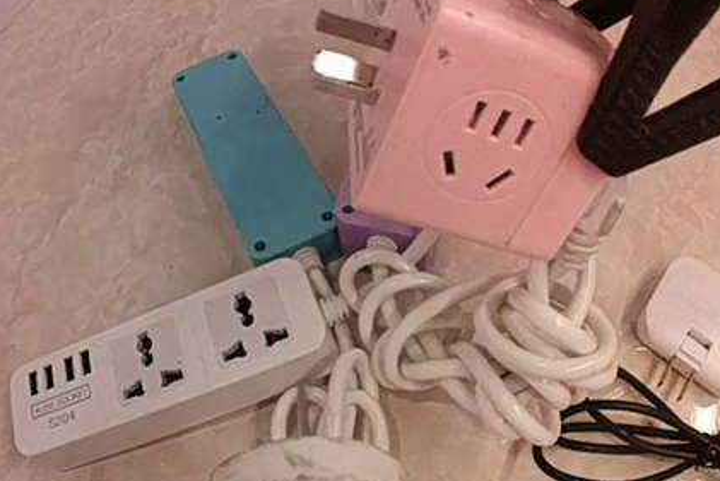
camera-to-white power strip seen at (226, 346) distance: 26 cm
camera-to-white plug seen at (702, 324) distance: 25 cm
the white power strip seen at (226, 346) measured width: 6 cm
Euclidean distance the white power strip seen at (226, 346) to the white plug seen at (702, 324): 23 cm
